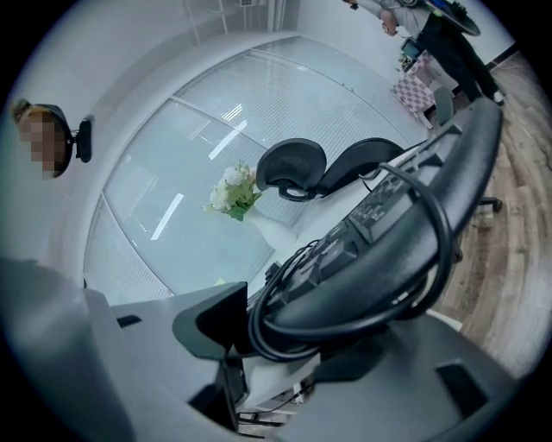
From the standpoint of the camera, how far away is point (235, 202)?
395 millimetres

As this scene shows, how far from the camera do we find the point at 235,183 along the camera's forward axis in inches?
13.35

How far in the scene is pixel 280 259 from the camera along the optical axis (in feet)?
1.524

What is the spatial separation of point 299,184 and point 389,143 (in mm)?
269

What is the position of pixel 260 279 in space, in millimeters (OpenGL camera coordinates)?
(-73, -236, -506)

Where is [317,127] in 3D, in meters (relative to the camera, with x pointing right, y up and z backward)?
(0.262, 0.634, -0.739)

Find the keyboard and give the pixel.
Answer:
[389,251]

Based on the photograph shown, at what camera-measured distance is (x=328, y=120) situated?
74.7 centimetres

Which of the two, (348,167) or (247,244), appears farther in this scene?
(247,244)

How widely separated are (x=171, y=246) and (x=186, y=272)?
0.603ft

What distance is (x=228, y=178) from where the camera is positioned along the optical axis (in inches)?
13.30

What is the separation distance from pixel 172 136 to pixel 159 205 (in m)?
0.515

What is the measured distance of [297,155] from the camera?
287mm

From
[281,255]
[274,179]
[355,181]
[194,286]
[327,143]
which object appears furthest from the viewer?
[327,143]

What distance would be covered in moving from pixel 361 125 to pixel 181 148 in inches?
51.84

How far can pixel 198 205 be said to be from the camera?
0.675 metres

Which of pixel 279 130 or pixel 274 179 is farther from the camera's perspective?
pixel 279 130

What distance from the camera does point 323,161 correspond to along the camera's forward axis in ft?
0.875
